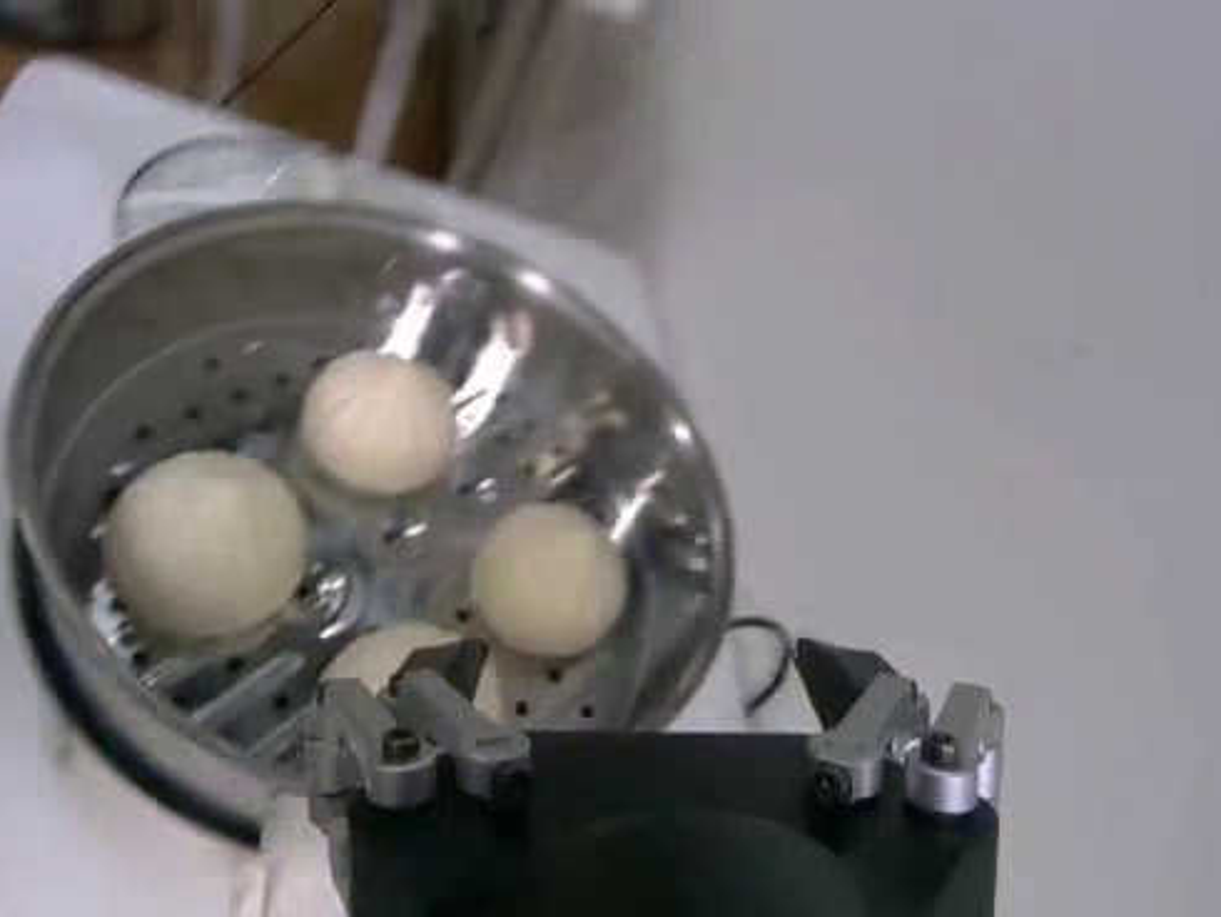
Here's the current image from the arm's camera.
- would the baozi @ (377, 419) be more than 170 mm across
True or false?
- False
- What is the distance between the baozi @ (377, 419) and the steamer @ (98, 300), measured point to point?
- 120 mm
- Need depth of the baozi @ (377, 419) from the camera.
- 379 mm
